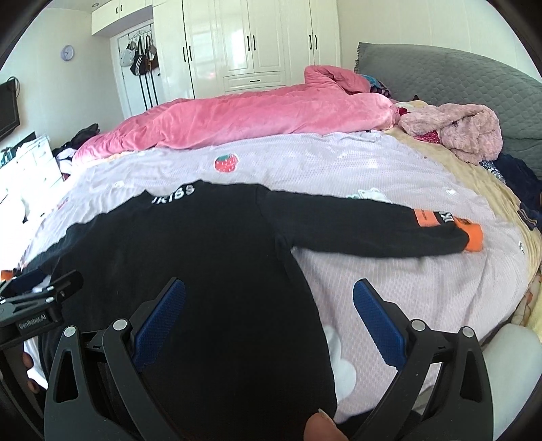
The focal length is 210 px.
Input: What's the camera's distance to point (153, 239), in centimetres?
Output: 28.0 centimetres
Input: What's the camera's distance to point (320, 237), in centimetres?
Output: 24.6 centimetres
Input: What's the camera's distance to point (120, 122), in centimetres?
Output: 242.7 centimetres
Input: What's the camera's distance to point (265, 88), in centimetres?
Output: 227.5 centimetres
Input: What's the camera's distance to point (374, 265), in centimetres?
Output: 21.9 centimetres
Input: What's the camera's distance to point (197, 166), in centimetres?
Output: 47.7 centimetres
